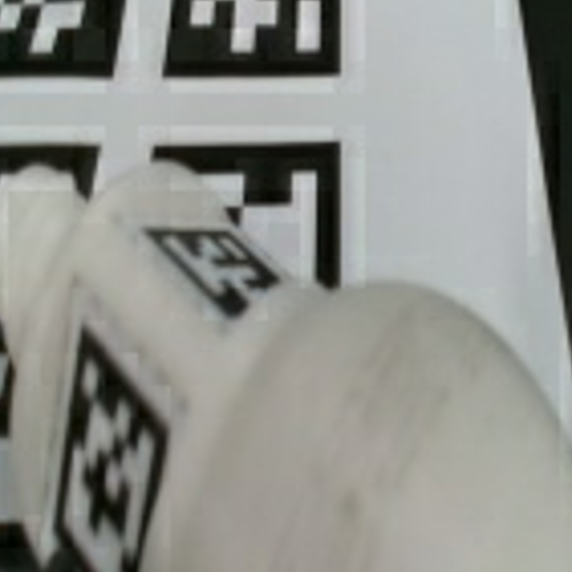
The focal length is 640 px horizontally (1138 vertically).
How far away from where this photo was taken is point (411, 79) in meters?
0.169

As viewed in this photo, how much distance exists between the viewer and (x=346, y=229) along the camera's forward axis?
153 millimetres

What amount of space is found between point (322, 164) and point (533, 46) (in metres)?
0.062

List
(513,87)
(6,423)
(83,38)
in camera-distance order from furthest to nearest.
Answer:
(83,38) → (513,87) → (6,423)

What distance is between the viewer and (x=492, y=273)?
14.4cm

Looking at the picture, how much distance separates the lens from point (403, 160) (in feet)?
0.522

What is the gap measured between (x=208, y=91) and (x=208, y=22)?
0.052ft

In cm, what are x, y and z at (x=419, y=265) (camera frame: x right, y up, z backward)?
(3.1, 0.3, -14.7)

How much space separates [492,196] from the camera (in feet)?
0.500

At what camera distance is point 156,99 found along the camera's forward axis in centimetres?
17.4

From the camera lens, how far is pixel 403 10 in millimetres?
179

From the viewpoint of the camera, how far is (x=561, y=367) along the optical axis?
134mm

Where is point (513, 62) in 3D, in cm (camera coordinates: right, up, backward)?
(6.1, 3.4, -16.8)

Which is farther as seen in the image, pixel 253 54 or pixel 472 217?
pixel 253 54

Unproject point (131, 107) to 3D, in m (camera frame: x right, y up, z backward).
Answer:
(-0.041, 0.027, -0.173)

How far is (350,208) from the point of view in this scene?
6.09 inches

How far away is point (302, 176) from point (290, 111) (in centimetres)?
1.4

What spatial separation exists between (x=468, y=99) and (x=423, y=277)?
0.036 meters

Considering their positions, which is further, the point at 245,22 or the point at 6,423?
the point at 245,22

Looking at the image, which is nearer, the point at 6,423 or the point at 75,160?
the point at 6,423

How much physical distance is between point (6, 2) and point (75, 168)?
0.048 m

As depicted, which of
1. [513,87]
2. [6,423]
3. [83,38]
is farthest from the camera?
[83,38]
